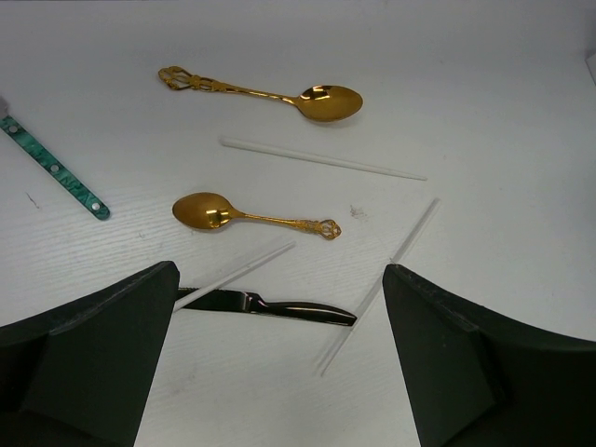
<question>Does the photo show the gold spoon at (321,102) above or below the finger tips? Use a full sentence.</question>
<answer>The gold spoon at (321,102) appears above the finger tips in the photo.</answer>
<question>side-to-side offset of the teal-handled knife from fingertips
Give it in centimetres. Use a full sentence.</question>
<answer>With respect to the gripper tips, the lateral displacement of the teal-handled knife is 22.9 cm left.</answer>
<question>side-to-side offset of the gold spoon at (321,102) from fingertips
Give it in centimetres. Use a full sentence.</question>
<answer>With respect to the gripper tips, the lateral displacement of the gold spoon at (321,102) is 3.2 cm right.</answer>
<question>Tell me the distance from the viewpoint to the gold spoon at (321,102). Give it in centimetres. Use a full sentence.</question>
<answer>The depth at the gold spoon at (321,102) is 37.5 cm.</answer>
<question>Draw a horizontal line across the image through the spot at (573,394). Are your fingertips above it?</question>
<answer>Yes.</answer>
